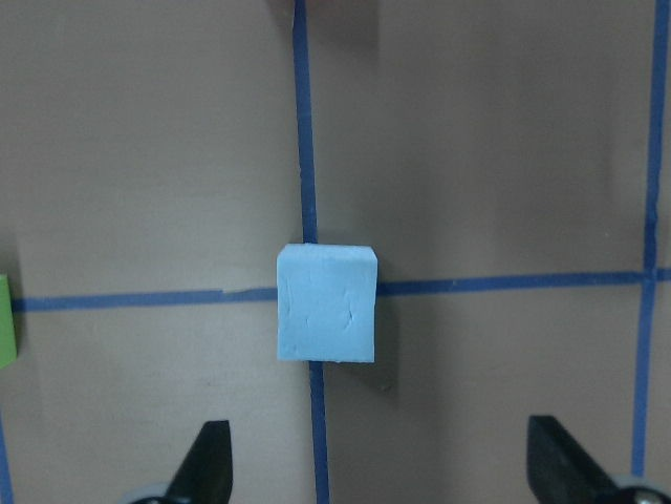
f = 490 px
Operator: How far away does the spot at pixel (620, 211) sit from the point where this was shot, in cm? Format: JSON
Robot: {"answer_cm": 34.1}
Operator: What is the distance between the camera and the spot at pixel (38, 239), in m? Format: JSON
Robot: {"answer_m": 0.339}
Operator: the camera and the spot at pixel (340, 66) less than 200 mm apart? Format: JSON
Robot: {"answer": false}
